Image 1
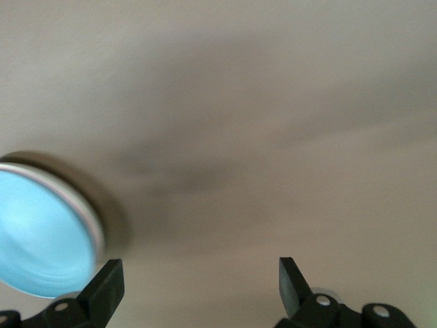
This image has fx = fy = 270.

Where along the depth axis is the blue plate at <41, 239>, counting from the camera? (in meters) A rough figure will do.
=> 0.35
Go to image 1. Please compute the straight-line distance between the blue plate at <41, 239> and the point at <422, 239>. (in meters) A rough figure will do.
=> 0.47
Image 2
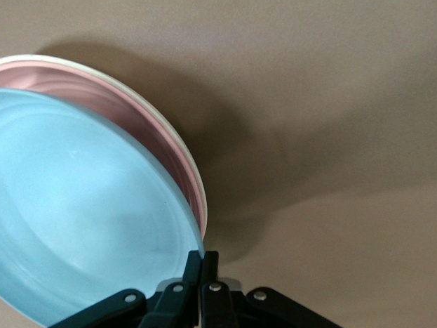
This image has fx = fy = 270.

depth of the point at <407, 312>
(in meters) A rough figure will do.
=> 0.22
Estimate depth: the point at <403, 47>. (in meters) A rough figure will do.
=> 0.14
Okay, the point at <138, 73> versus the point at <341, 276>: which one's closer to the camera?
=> point at <138, 73>
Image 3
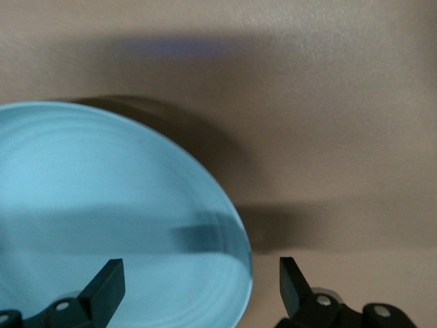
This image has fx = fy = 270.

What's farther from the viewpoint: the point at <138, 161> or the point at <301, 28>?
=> point at <138, 161>
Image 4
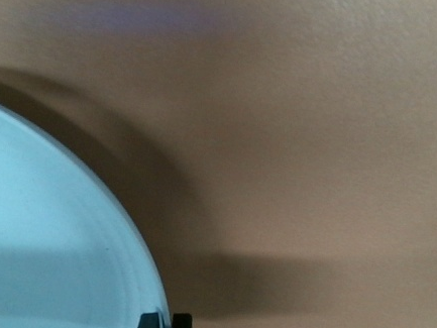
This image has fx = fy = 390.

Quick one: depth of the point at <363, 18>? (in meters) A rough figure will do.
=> 0.13
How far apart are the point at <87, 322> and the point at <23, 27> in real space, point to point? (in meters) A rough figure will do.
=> 0.12
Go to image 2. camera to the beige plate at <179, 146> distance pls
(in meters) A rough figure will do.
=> 0.17
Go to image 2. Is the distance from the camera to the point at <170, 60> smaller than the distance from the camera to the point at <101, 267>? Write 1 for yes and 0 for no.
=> 1
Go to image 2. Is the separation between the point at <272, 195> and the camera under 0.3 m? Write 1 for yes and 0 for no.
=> 1
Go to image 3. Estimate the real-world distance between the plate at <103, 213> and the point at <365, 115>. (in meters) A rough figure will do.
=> 0.16
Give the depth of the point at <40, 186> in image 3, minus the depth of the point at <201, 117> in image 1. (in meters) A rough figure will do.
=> -0.10
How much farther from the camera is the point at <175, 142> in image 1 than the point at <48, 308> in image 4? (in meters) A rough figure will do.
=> 0.12
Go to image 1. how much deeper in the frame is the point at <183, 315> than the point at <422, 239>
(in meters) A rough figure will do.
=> 0.13
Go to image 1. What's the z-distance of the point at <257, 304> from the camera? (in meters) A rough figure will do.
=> 0.40
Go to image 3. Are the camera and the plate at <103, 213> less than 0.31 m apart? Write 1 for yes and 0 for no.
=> 1
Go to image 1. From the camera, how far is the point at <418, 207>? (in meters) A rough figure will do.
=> 0.28
